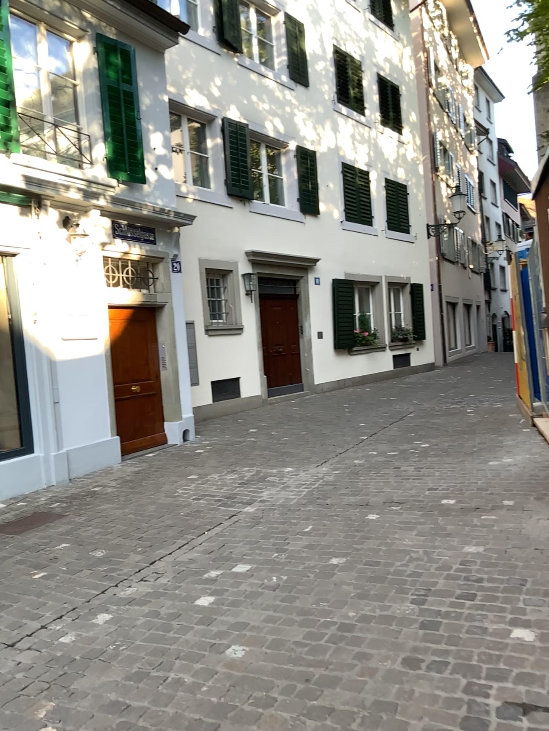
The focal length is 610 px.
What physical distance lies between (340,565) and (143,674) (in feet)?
4.38

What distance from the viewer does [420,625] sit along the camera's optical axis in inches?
106

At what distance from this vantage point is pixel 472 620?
106 inches

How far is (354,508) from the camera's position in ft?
14.9

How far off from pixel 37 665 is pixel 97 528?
2.03 meters

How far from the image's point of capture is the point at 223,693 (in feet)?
7.61

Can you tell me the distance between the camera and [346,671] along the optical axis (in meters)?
2.39

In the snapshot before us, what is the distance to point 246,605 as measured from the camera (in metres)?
3.09

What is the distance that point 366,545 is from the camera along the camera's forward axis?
376 cm

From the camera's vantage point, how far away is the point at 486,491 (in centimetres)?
461

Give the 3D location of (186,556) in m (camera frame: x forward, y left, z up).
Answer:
(3.90, 0.56, -1.28)

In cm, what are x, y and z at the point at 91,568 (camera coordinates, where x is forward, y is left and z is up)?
(385, 115, -133)

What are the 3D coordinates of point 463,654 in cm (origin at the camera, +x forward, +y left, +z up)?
(242, -75, -118)

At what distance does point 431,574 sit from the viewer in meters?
3.22
